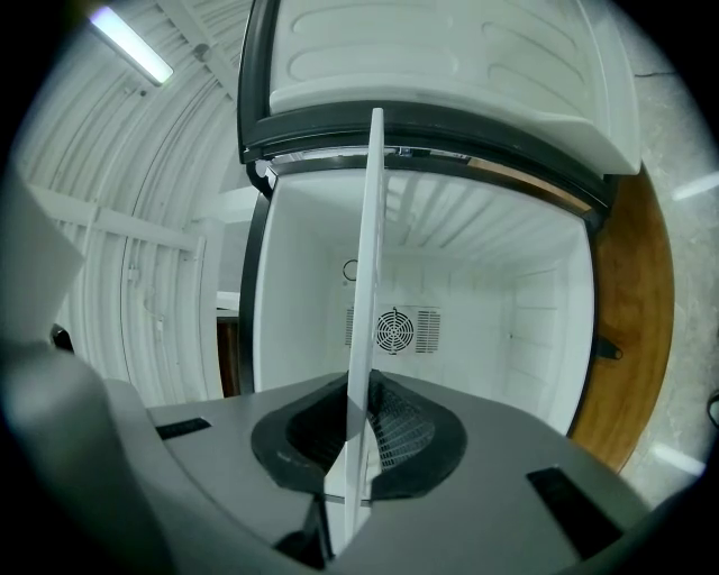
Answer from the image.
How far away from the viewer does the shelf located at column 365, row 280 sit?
9.3 cm.
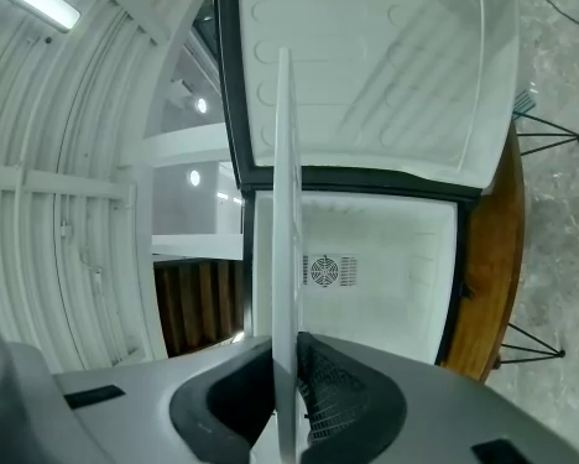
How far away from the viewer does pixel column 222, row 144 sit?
128.9 cm.
